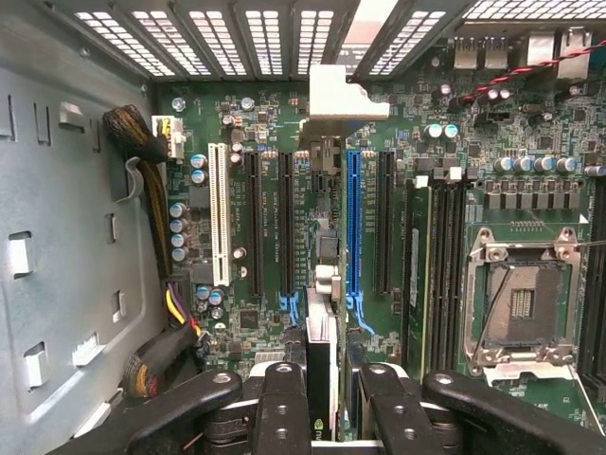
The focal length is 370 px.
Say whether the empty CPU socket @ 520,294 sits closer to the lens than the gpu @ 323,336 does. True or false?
False
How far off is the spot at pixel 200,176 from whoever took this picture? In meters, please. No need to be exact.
Estimated at 0.22 meters.
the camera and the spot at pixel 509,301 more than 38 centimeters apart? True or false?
False
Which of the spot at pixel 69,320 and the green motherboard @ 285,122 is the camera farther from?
Probably the green motherboard @ 285,122.
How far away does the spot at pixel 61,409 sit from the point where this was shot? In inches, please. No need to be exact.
Depth: 5 inches.
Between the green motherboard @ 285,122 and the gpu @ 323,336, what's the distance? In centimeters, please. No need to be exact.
They're about 14 centimeters apart.
